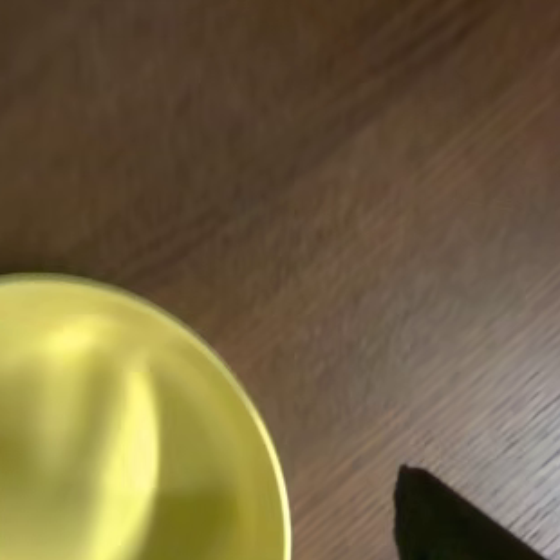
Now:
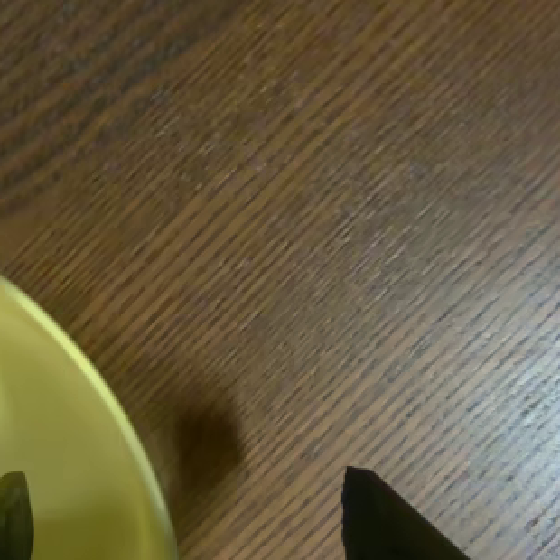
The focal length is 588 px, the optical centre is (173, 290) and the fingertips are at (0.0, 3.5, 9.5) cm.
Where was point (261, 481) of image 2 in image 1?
[321, 481]
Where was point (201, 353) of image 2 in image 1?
[286, 391]
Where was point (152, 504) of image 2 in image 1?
[276, 495]
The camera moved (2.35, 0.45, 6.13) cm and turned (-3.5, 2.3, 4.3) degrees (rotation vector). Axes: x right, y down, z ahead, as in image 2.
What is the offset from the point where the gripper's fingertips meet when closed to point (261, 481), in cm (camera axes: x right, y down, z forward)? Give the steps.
Same point in image 1: (321, 481)
Lens distortion: small
Corrected for the turn = (321, 481) rotated by (3.5, -2.3, -4.3) degrees = (306, 430)
Shift in y = 430 - 481 = -51 px
Pixels from centre = 430 - 290 = 140 px
Depth = (focal length * move down - pixels from centre * move ahead) / shift = (588 * 0.45 - 140 * 6.13) / (-51) = (264.6 - 858.2) / (-51) = -593.6 / (-51) = 11.6 cm
Right of the camera = (x - centre x) * depth / focal length = (261 - 173) * 11.6 / 588 = 1.7 cm
Down from the camera = (y - centre y) * depth / focal length = (481 - 290) * 11.6 / 588 = 3.8 cm
Offset = (right, down, depth) - fingertips = (1.7, 3.8, 11.6) - (0.0, 3.5, 9.5) = (1.7, 0.3, 2.1) cm
Is that point where the fingertips would close? no
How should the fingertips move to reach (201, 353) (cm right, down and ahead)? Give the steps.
Same point in image 1: (286, 391)
Lens distortion: small
Corrected for the turn = (286, 391) rotated by (3.5, -2.3, -4.3) degrees = (267, 346)
Shift in x = 267 - 201 = 66 px
Pixels from centre = 267 - 173 = 94 px
Depth = (focal length * move right - pixels from centre * move ahead) / shift = (588 * 2.35 - 94 * 6.13) / 66 = (1381.8 - 576.22) / 66 = 805.58 / 66 = 12.2 cm
Right of the camera = (x - centre x) * depth / focal length = (201 - 173) * 12.2 / 588 = 0.6 cm
Down from the camera = (y - centre y) * depth / focal length = (353 - 290) * 12.2 / 588 = 1.3 cm
Offset = (right, down, depth) - fingertips = (0.6, 1.3, 12.2) - (0.0, 3.5, 9.5) = (0.6, -2.2, 2.7) cm
Is that point where the fingertips would close? no
